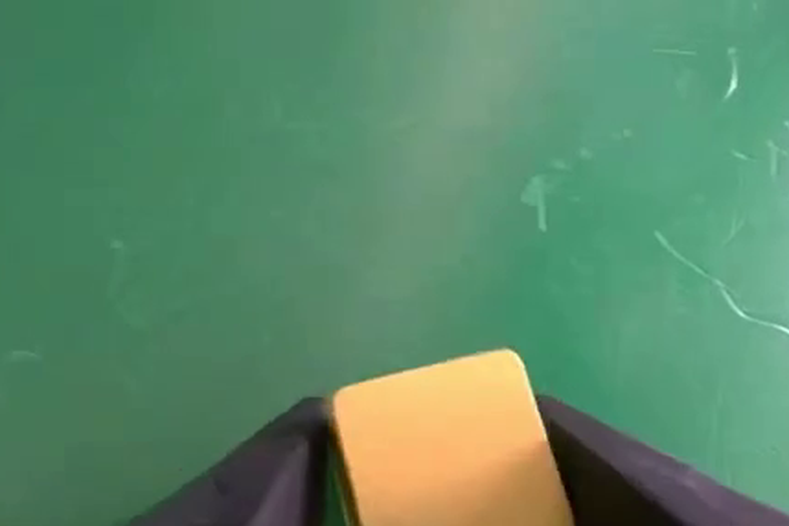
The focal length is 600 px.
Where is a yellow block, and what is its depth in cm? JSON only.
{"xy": [458, 512], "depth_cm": 8.3}
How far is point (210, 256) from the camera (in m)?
0.115
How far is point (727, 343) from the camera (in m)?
0.122
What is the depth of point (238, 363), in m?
0.109
